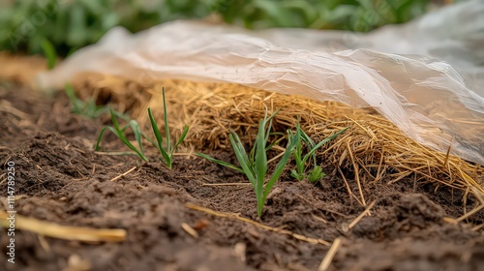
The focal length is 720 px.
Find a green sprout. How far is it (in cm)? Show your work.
Pixel: (258, 160)
Edge pixels: (257, 216), (277, 110)
Apparent size = √((277 − 257)² + (216 − 110)²) = 108 px
Actual size ≈ 11.4 cm
Depth = focal length × actual size ÷ apparent size = 720 × 11.4 ÷ 108 = 76.0 cm
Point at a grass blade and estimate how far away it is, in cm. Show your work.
Pixel: (282, 164)
Edge pixels: (263, 198), (298, 130)
Apparent size = √((298 − 263)² + (198 − 130)²) = 76 px
Actual size ≈ 8.1 cm
Depth = focal length × actual size ÷ apparent size = 720 × 8.1 ÷ 76 = 76.7 cm
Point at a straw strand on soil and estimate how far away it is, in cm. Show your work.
Pixel: (257, 225)
Edge pixels: (185, 205), (328, 244)
Apparent size = √((328 − 185)² + (244 − 205)²) = 148 px
Actual size ≈ 15.0 cm
Depth = focal length × actual size ÷ apparent size = 720 × 15.0 ÷ 148 = 73.0 cm
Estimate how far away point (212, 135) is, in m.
0.962
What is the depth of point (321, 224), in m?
0.746
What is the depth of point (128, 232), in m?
0.654
